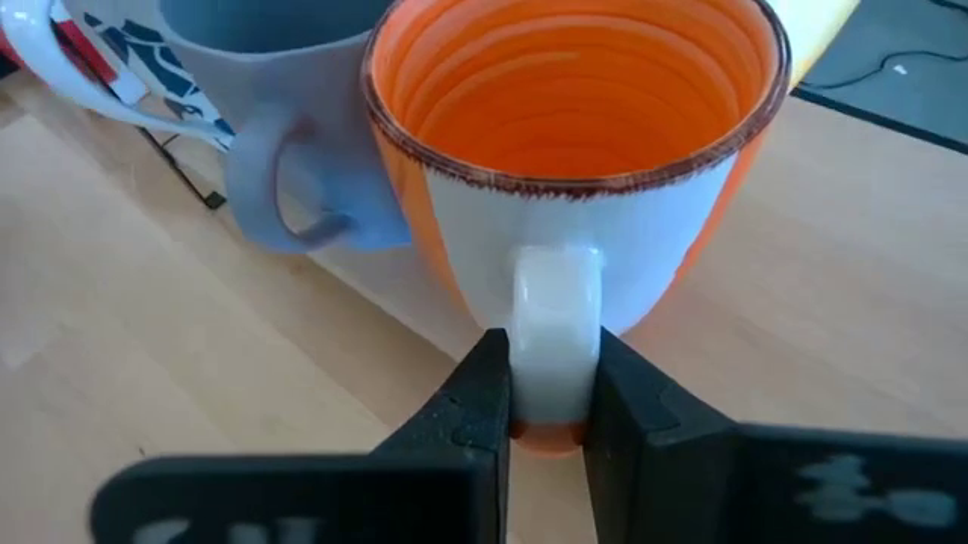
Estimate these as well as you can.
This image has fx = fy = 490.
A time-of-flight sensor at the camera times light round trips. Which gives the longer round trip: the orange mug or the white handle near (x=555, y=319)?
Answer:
the orange mug
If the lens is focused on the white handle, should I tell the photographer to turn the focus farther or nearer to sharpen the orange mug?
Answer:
farther
